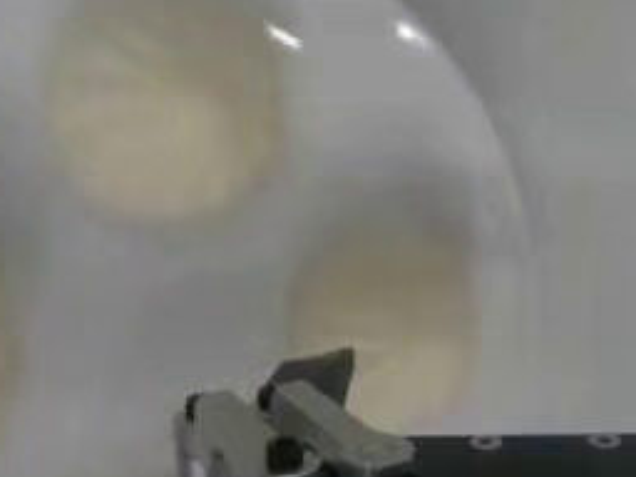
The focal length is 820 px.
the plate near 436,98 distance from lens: 34.7 cm
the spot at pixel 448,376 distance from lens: 36.5 cm
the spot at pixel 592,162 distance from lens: 41.1 cm
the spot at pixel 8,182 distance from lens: 29.2 cm
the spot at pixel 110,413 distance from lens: 30.6 cm
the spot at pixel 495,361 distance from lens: 37.4 cm
